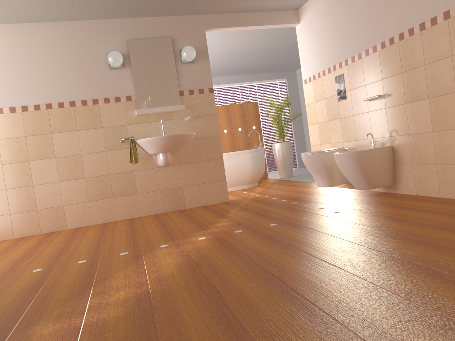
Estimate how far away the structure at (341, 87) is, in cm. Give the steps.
Opposite edges: (339, 75), (342, 100)
Real size: about 27.9 cm
Apparent size = sqrt((342 - 339)^2 + (100 - 75)^2) = 25 px
Focal length: about 390 px
Distance = focal length * real size / apparent size = 390 * 27.9 / 25 = 435.2 cm
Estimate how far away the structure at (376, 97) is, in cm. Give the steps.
Opposite edges: (363, 100), (387, 94)
Real size: about 23.4 cm
Apparent size = sqrt((387 - 363)^2 + (100 - 94)^2) = 25 px
Distance = focal length * real size / apparent size = 390 * 23.4 / 25 = 365.0 cm
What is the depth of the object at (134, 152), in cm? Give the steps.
Opposite edges: (132, 136), (132, 163)
Real size: about 29.7 cm
Apparent size = 163 - 136 = 27 px
Distance = focal length * real size / apparent size = 390 * 29.7 / 27 = 429.0 cm
